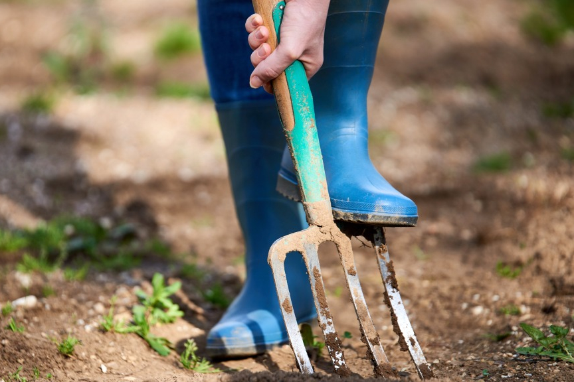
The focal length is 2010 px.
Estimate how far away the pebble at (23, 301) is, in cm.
314.8
